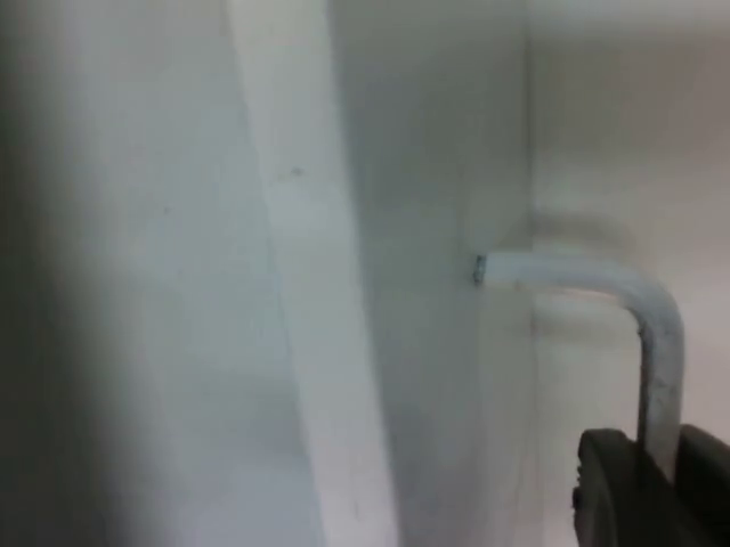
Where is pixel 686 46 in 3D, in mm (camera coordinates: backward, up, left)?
(-125, 42, -56)

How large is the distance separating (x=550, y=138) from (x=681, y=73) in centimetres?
2.6

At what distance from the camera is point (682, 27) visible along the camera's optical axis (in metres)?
0.124

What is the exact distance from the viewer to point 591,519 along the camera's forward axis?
11.0 cm

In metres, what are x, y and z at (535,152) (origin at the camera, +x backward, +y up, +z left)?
(-0.145, 0.028, -0.034)

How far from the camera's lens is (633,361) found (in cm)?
15.1

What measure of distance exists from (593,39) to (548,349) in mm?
66

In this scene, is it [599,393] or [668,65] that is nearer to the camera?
[668,65]

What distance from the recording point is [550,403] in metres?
0.164

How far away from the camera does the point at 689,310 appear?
0.141 meters

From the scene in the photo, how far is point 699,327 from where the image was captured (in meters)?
0.141

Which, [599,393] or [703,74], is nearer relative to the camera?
[703,74]

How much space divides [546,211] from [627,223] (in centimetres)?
1.6

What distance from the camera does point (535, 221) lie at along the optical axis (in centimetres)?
14.9

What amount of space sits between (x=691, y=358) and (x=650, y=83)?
2.20 inches

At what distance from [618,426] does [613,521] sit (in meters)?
0.074

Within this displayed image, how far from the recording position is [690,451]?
0.357 feet

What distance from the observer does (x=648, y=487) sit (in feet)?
0.313

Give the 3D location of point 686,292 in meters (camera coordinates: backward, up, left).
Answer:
(-0.140, -0.001, -0.063)

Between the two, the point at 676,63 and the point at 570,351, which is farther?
the point at 570,351
